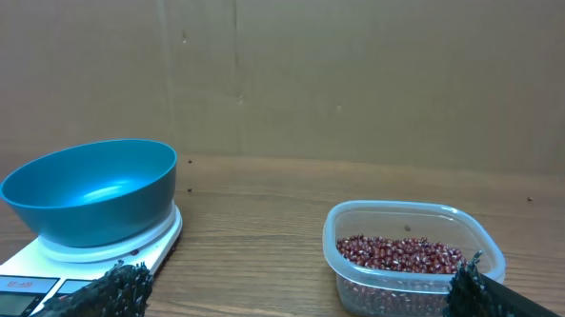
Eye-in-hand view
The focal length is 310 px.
how far is the blue bowl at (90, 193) in front of gripper along the direction its pointing
around 27.6 centimeters

Let me know the depth of the white scale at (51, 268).
around 31.3 centimeters

